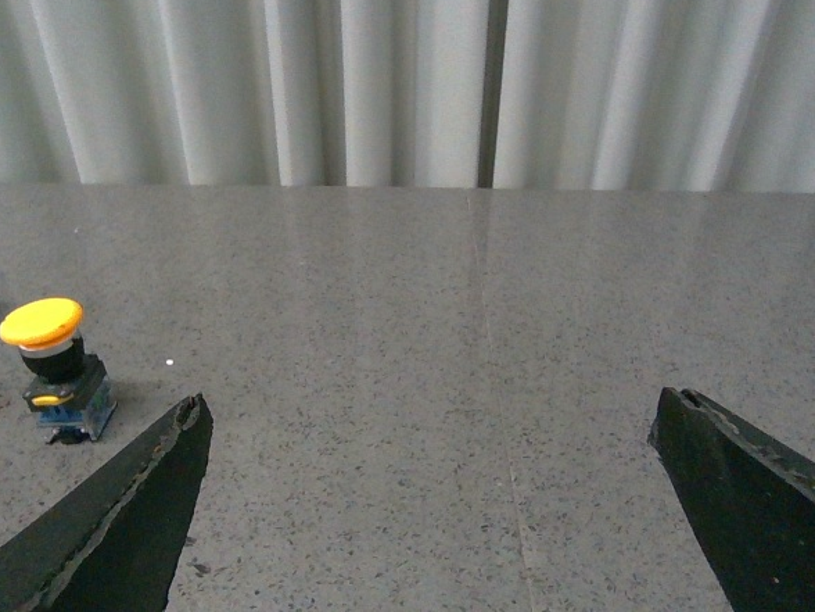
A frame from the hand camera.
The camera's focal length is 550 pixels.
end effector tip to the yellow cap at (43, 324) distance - 25.0 cm
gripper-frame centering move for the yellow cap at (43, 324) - left by 17.6 cm, down by 8.7 cm
